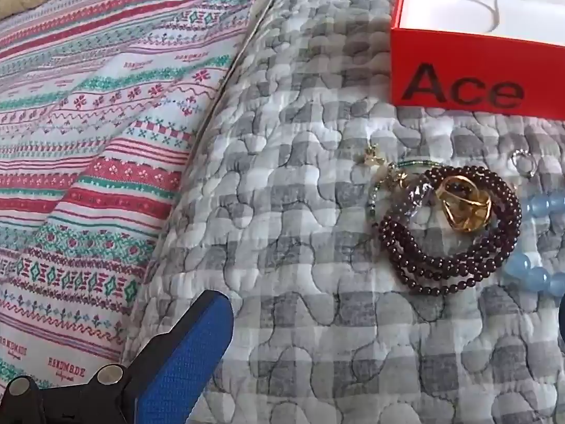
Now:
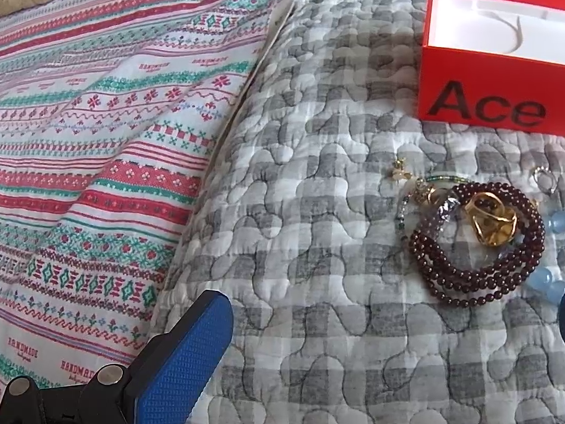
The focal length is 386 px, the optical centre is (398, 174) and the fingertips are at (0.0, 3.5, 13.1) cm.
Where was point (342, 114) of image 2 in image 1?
[315, 102]
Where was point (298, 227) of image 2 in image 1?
[268, 216]
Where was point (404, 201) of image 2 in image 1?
[376, 187]
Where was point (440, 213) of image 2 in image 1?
[411, 198]
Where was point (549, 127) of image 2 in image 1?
[529, 108]
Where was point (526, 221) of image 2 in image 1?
[501, 205]
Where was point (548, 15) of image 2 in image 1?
out of view
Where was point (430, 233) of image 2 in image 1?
[400, 219]
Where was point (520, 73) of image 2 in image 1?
[496, 53]
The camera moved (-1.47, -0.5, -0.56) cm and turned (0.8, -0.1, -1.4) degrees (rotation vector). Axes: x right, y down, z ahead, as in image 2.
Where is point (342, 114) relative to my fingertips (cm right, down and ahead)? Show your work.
Same point in image 1: (315, 102)
Lens distortion: small
Without the rotation = (315, 102) rotated by (-0.8, 0.1, 1.4) degrees = (318, 106)
Disparity in x = 318 - 342 = -24 px
Pixels from centre = 318 - 398 = -80 px
Depth = (focal length * move right - pixels from centre * move ahead) / disparity = (386 * (-1.47) - (-80) * (-0.56)) / (-24) = (-567.42 - 44.8) / (-24) = -612.22 / (-24) = 25.5 cm
Right of the camera: about -3.8 cm
Down from the camera: about -4.1 cm
From the fingertips = (right, down, depth) - fingertips = (-3.8, -4.1, 25.5) - (0.0, 3.5, 13.1) = (-3.8, -7.6, 12.4) cm
Would the fingertips close on that exact spot? no
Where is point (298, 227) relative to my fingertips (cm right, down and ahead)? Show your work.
Same point in image 1: (268, 216)
Lens distortion: small
Without the rotation = (268, 216) rotated by (-0.8, 0.1, 1.4) degrees = (267, 218)
Disparity in x = 267 - 298 = -31 px
Pixels from centre = 267 - 398 = -131 px
Depth = (focal length * move right - pixels from centre * move ahead) / disparity = (386 * (-1.47) - (-131) * (-0.56)) / (-31) = (-567.42 - 73.36) / (-31) = -640.78 / (-31) = 20.7 cm
Right of the camera: about -5.5 cm
Down from the camera: about 2.9 cm
From the fingertips = (right, down, depth) - fingertips = (-5.5, 2.9, 20.7) - (0.0, 3.5, 13.1) = (-5.5, -0.6, 7.6) cm
Would the fingertips close on that exact spot? no
